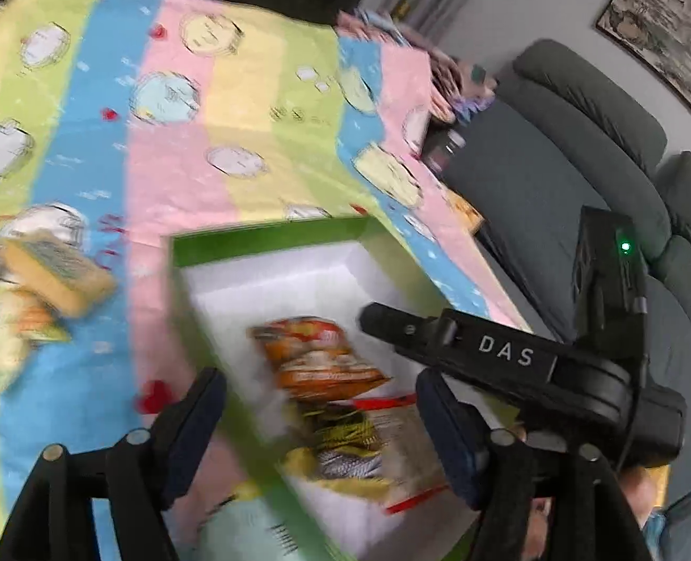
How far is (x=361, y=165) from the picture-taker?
1.952 feet

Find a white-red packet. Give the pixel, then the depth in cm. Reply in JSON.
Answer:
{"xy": [408, 435], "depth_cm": 23.6}

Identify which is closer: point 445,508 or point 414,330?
point 414,330

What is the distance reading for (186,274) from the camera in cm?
21.6

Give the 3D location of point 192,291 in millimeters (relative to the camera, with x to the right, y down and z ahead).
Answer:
(-120, 8, 234)

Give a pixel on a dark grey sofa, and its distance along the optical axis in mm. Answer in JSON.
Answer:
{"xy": [587, 167], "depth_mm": 664}

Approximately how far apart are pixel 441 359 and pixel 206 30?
23.13 inches

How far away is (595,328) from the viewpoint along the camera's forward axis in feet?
0.338

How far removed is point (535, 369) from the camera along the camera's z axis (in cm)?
9.6

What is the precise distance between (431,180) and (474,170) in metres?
0.111

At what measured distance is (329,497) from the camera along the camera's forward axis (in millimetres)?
184

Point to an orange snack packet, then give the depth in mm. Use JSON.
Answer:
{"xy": [323, 356], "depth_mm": 205}

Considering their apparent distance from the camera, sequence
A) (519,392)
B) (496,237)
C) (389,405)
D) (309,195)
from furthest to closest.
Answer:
(496,237), (309,195), (389,405), (519,392)

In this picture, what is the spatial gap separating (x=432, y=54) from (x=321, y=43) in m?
0.307

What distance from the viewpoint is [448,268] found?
50.4 centimetres

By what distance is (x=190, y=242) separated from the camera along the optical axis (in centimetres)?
19.8

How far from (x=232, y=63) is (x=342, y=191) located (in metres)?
0.297

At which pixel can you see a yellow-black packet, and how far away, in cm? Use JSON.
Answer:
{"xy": [350, 446], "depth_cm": 17.2}

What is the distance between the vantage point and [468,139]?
27.45 inches

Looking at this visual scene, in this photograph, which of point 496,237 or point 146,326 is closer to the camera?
point 146,326

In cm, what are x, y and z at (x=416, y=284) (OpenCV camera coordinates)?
(6.6, 0.3, 29.8)
